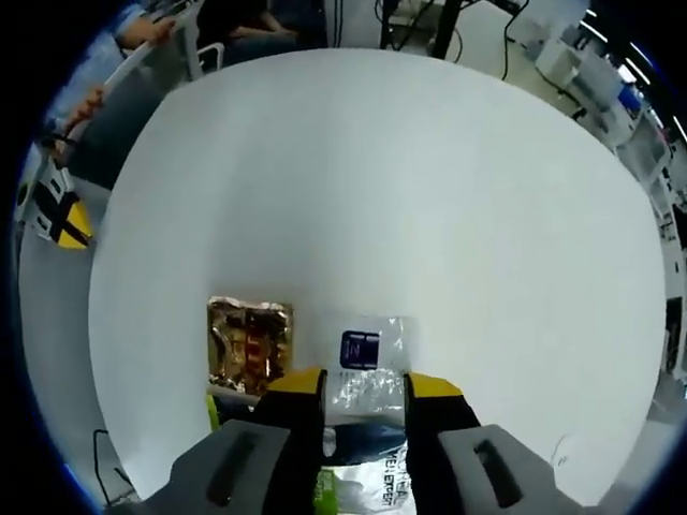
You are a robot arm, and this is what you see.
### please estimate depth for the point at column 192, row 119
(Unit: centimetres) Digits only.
16.5

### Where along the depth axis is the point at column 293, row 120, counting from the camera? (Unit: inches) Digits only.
6.3

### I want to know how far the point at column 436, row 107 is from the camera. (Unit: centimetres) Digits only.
16.5

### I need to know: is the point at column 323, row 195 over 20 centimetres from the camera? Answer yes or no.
No

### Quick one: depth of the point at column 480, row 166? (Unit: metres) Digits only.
0.153

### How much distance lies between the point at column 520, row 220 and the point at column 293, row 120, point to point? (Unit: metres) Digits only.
0.206

